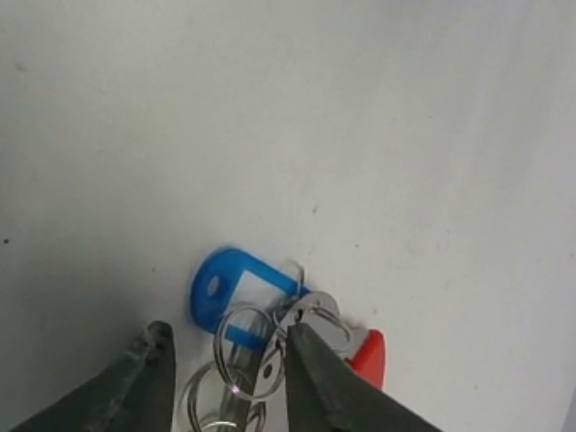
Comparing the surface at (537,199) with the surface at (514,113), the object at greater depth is the surface at (537,199).
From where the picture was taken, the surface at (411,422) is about 90 mm away.
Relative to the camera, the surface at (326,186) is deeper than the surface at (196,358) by 34 mm.
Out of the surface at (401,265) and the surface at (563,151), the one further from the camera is the surface at (563,151).
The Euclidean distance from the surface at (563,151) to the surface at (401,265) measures 205 mm.
